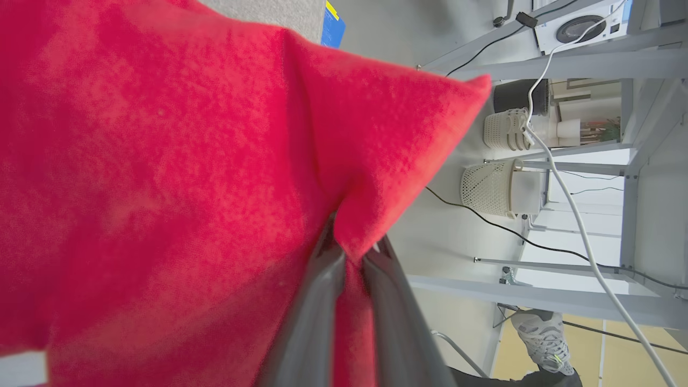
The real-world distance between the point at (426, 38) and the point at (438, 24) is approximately 5 inches.
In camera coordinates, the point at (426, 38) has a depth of 45 inches.
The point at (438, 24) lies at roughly 47 inches from the camera.
